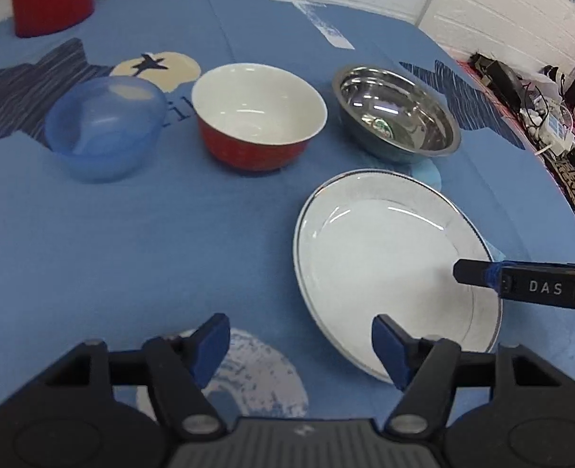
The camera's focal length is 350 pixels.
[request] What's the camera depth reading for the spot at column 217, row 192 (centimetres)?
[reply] 28cm
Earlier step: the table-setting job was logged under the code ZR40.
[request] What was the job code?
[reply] The job code was ZR40.
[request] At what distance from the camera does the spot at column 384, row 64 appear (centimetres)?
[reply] 48cm
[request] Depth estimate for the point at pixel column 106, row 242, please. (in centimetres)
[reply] 23cm
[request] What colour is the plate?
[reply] The plate is white.
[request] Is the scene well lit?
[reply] Yes, the scene is bright enough to see the bowls and plate clearly.
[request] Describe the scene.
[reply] Several bowls and an oval-looking plate sit on a patterned cloth. A black handle rests over the edge of the plate, and black gripper parts are visible along the bottom. A pale wall and some clutter are in the upper right.
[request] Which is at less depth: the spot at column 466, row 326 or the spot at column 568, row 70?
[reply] the spot at column 466, row 326
